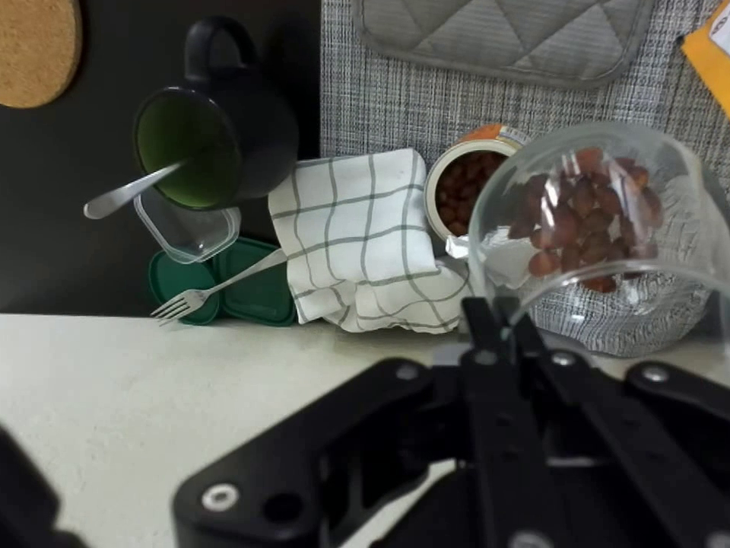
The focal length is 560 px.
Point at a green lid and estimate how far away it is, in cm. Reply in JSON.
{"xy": [172, 276], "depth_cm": 58.9}
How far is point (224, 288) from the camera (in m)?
0.574
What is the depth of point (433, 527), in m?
0.082
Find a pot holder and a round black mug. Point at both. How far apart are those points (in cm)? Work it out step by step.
Pot holder: at (551, 43), depth ≈ 39.2 cm
Round black mug: at (217, 122), depth ≈ 38.2 cm
Difference in the image plane ≈ 23.9 cm
Depth difference = 39.2 − 38.2 = 1.0 cm
Straight-line distance = √(difference in the image plane² + depth difference²) = √(23.9² + 1.0²) = 23.9 cm
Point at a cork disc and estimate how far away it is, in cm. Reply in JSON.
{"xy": [7, 43], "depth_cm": 51.9}
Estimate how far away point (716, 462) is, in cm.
10.7
